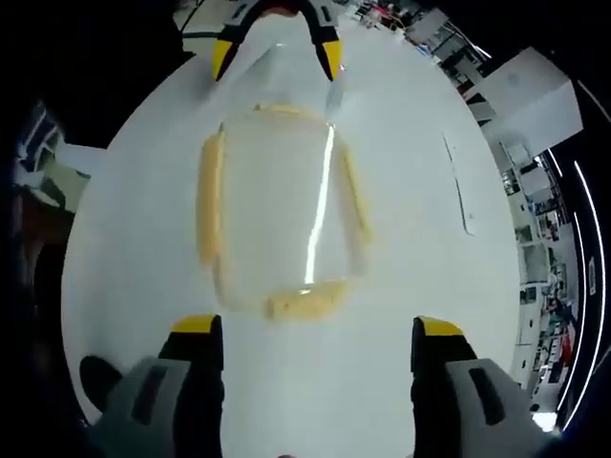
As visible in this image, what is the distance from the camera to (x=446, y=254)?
0.871 feet

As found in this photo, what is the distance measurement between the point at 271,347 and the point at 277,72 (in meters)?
0.354

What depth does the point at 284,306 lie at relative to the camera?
159mm

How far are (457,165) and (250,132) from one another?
1.511 ft

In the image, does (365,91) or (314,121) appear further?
(365,91)

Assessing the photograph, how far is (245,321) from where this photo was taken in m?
0.144

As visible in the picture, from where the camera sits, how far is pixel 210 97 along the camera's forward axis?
0.595 feet

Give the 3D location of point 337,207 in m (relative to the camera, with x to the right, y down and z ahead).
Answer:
(0.021, -0.026, 0.206)

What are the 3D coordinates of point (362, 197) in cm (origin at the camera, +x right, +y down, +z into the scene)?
(5.2, -4.0, 22.3)

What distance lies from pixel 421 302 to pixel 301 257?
0.549 ft

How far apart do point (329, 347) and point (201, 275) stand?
12.9cm

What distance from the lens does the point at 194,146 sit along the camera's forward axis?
6.37 inches

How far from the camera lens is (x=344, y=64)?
0.318 m

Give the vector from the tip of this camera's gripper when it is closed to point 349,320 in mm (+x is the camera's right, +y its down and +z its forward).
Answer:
(20, 29, 51)

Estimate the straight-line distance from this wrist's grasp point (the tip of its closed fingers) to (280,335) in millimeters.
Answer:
57

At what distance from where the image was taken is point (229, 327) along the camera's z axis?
0.451 feet

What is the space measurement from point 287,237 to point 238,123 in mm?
139

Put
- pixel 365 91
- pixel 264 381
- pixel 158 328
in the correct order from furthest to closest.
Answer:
pixel 365 91, pixel 264 381, pixel 158 328

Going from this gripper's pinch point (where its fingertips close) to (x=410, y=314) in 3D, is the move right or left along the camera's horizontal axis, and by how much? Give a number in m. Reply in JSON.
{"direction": "right", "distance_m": 0.100}

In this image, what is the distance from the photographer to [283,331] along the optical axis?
15.3 centimetres

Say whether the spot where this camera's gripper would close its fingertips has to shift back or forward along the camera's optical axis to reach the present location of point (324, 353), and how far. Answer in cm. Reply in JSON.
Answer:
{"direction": "forward", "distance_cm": 3.3}

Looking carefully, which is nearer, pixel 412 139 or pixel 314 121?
pixel 314 121

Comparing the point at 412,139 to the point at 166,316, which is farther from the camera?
the point at 412,139

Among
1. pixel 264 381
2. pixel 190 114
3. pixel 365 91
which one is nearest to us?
pixel 264 381

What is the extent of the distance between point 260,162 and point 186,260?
0.115 meters

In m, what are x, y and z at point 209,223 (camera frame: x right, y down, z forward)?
(-0.090, -0.007, 0.153)

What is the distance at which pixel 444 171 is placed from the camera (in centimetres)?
33.5
